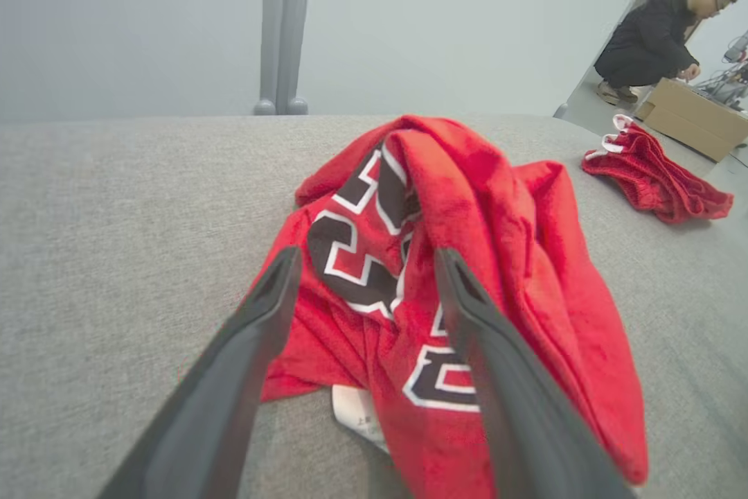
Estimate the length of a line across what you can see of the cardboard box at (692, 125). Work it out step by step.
Physical span ≈ 27.7 cm
Edges: (684, 143), (706, 99)
Span in pixels = √((706 − 684)² + (143 − 99)²) = 49 px
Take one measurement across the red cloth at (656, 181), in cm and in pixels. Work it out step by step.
Physical span ≈ 12.8 cm
Edges: (604, 142), (705, 218)
Span in pixels = √((705 − 604)² + (218 − 142)²) = 126 px
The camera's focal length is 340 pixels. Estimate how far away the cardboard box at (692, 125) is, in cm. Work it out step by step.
Depth = focal length × physical span / span in pixels = 340 × 27.7 / 49 = 192.2 cm
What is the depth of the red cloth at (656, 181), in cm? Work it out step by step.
Depth = focal length × physical span / span in pixels = 340 × 12.8 / 126 = 34.5 cm
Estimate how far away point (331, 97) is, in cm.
70.1
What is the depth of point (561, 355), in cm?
10.1
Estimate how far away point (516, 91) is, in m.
0.956
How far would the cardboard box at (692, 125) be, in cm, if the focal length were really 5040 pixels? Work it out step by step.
Depth = focal length × physical span / span in pixels = 5040 × 27.7 / 49 = 2849.1 cm
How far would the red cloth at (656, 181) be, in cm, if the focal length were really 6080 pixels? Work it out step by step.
Depth = focal length × physical span / span in pixels = 6080 × 12.8 / 126 = 617.7 cm
